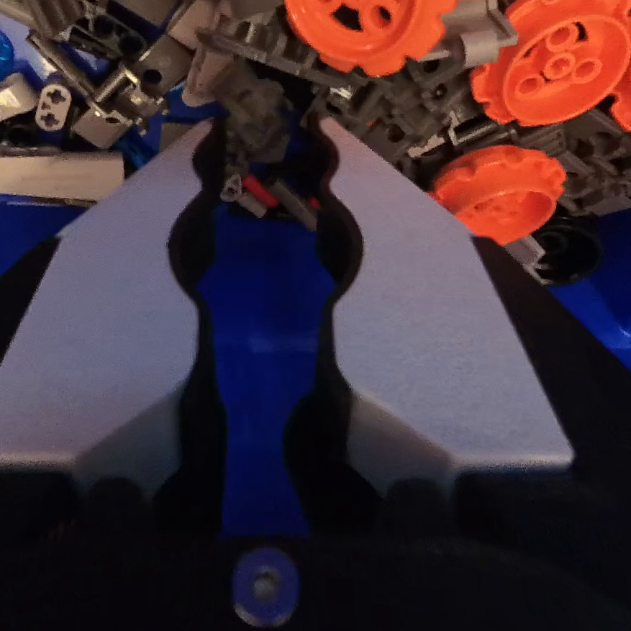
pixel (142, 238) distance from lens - 92 millimeters
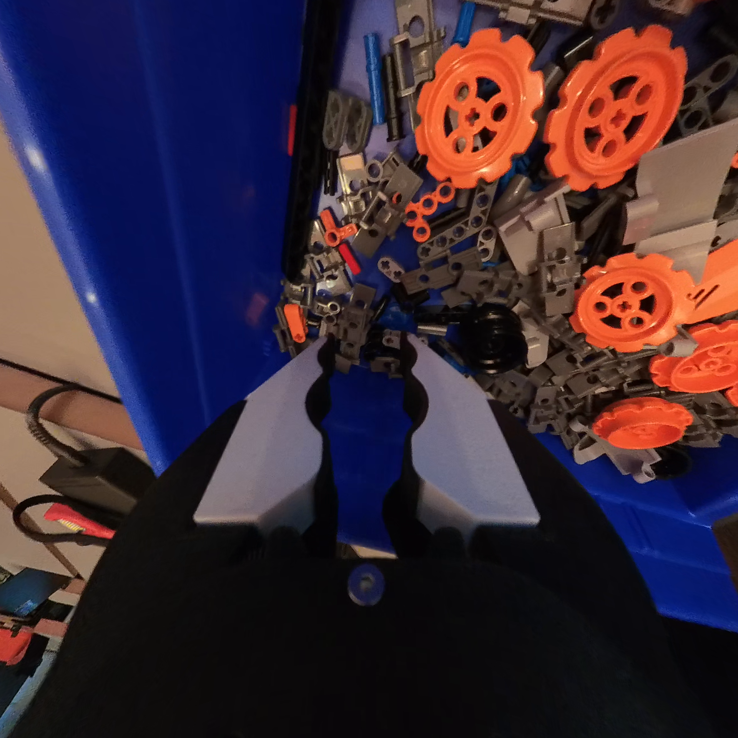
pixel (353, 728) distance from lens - 37 millimeters
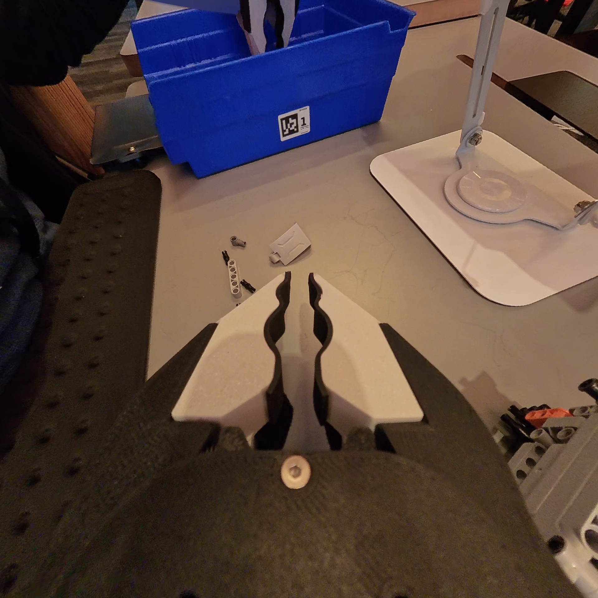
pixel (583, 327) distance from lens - 189 millimeters
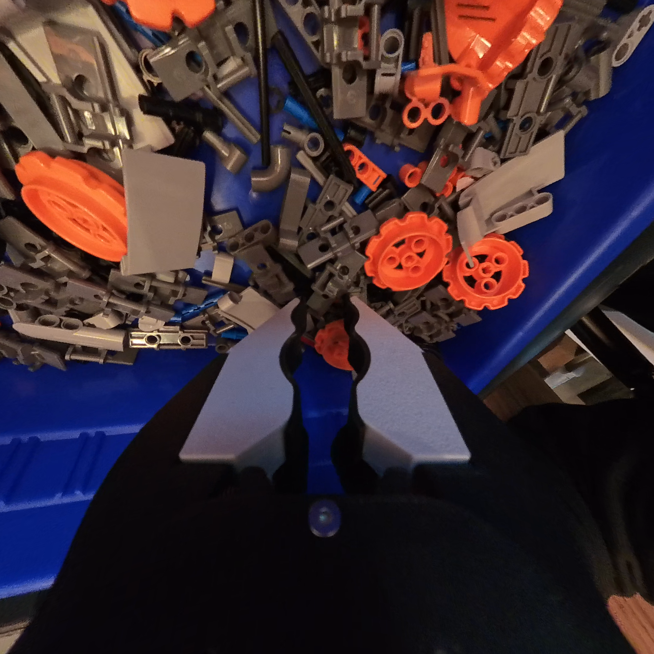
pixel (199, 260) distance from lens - 130 millimeters
